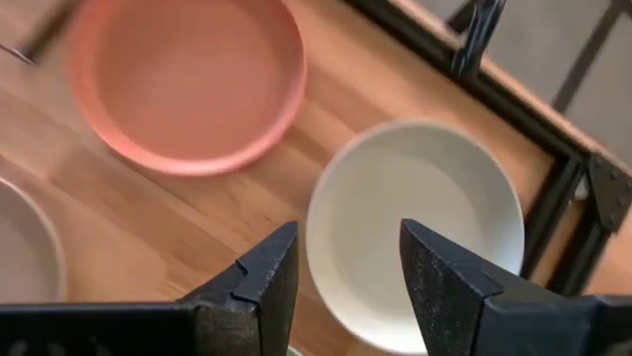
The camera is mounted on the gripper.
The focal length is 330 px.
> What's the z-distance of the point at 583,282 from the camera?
roughly 31 centimeters
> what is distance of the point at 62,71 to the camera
roughly 27 centimeters
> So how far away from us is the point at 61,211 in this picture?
roughly 26 centimeters
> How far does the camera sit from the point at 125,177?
roughly 27 centimeters
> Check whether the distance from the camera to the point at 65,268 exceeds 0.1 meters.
yes
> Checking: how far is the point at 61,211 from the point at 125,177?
roughly 6 centimeters
